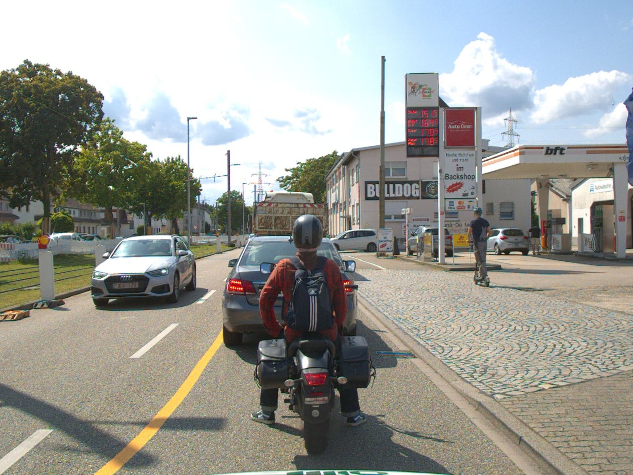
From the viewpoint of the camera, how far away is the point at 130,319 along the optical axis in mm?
11630

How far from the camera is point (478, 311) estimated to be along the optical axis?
11.9 metres

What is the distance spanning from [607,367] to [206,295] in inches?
405

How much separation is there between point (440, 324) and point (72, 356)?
564 centimetres

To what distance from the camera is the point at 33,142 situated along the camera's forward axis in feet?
126

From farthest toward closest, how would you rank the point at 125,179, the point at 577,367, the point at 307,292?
the point at 125,179 > the point at 577,367 > the point at 307,292

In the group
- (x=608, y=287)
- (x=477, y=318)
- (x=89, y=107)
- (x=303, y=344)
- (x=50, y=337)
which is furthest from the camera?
(x=89, y=107)

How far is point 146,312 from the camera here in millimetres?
12664

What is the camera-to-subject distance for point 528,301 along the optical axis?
13.0m

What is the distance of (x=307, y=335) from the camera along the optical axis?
4825mm

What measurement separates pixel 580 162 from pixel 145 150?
144 feet

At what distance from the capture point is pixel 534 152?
2878 cm

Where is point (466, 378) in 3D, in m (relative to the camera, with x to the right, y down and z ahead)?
(1.59, 1.42, 6.82)

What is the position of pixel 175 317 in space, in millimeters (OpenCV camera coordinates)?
(-2585, 1397, 11627)

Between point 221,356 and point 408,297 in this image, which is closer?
point 221,356

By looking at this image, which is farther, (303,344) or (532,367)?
(532,367)

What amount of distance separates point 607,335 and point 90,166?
1992 inches

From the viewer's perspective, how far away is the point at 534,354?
25.7 ft

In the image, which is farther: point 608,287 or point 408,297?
point 608,287

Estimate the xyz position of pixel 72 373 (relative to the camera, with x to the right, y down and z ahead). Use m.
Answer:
(-2.77, 1.47, 7.21)

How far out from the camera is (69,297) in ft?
53.0

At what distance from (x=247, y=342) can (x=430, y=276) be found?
13489 millimetres

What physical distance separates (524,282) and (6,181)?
31.1m
